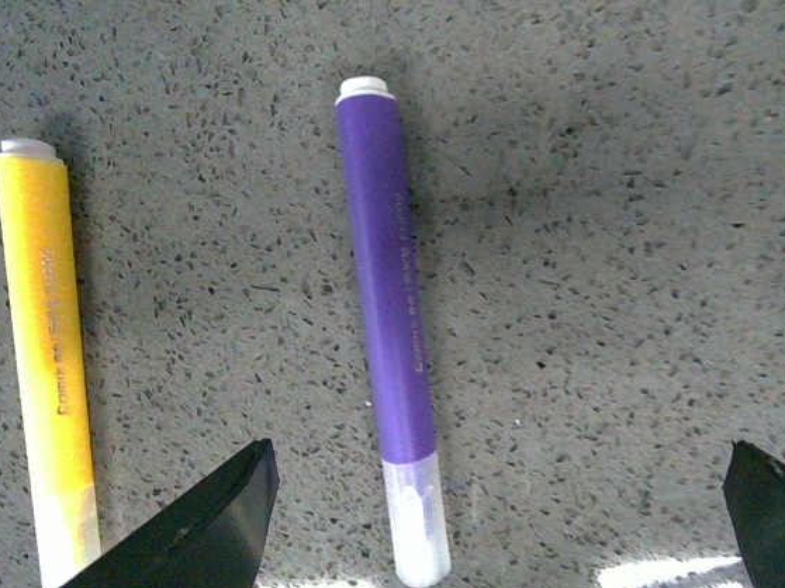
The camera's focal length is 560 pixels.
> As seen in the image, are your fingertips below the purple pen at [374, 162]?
Yes.
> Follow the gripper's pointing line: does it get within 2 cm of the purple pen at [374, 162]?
No.
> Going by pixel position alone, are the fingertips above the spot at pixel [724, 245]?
No.
